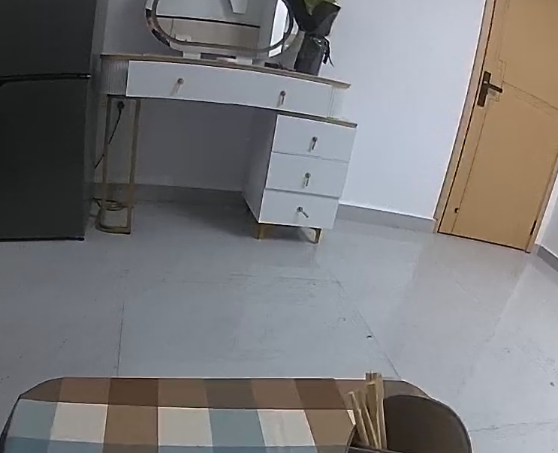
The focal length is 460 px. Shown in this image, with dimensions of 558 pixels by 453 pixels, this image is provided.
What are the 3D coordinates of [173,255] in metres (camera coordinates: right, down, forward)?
(-0.393, 0.104, 1.716)

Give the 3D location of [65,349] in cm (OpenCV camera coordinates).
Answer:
(-55.5, 30.2, 108.4)

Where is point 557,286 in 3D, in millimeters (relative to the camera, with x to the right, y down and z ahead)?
(1730, 251, 2492)

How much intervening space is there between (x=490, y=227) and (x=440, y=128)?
79.7 centimetres

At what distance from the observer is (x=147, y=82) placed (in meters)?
1.566

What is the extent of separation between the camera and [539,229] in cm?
294.9

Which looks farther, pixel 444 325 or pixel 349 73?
pixel 349 73

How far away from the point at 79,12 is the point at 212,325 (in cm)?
115.2

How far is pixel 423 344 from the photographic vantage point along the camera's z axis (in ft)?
4.855

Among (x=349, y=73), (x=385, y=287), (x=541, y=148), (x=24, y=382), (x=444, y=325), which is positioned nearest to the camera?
(x=24, y=382)

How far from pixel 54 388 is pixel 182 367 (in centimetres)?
63.8

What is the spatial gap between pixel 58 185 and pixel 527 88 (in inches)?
102.69

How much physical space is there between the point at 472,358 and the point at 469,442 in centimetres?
126.3

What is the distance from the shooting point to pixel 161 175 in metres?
2.227

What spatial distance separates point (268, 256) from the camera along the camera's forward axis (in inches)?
73.29

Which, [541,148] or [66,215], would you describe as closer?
[66,215]

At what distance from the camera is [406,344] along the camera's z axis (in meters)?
1.455

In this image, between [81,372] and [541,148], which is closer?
[81,372]

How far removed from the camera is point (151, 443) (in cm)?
45.9

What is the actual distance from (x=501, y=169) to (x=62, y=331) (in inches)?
102.21

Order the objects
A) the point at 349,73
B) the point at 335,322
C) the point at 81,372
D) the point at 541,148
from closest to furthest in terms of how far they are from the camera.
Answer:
the point at 81,372
the point at 335,322
the point at 349,73
the point at 541,148

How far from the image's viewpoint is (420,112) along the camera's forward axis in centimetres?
241.5

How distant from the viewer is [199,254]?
69.21 inches
